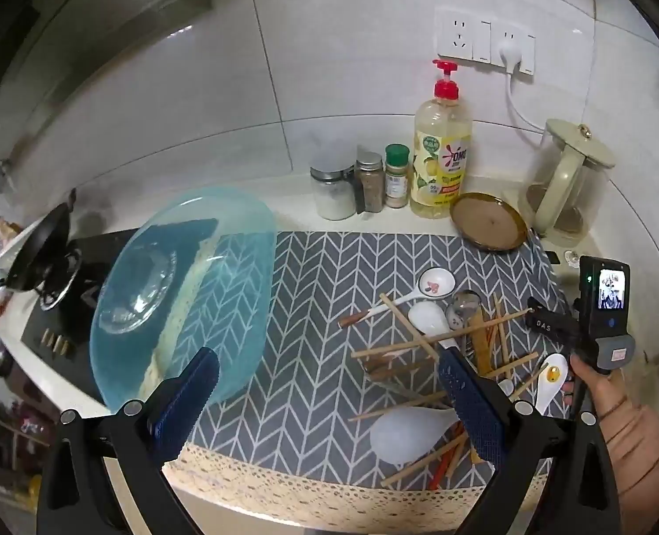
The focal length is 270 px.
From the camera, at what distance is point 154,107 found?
0.39 meters

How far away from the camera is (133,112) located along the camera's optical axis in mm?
392

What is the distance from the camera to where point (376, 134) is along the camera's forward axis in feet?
1.41

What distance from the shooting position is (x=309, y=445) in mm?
250

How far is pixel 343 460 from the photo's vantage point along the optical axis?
0.773 ft

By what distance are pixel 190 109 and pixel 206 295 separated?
355 mm

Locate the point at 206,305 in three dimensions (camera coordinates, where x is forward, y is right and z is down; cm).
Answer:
(38.3, -18.7, 5.8)

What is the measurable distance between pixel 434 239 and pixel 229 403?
1.245 feet

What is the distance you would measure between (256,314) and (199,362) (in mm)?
277

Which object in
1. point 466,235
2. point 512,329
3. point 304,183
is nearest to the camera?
point 512,329

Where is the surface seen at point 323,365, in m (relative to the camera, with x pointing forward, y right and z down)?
(0.311, -0.008, 0.118)

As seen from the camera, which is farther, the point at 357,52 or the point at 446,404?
the point at 357,52

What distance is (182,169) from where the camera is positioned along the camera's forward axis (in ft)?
1.70

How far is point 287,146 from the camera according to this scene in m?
0.47

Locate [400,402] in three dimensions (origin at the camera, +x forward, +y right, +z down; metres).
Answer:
(0.270, 0.080, 0.151)

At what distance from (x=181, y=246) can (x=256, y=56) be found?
1.221ft

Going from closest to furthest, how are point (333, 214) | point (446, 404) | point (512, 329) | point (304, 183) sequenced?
1. point (446, 404)
2. point (512, 329)
3. point (333, 214)
4. point (304, 183)

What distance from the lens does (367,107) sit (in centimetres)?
39.4

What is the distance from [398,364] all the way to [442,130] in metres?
0.32

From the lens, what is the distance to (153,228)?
0.36 metres

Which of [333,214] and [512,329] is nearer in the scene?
[512,329]

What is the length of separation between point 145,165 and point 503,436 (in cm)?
72.8

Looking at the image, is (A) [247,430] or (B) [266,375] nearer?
(A) [247,430]
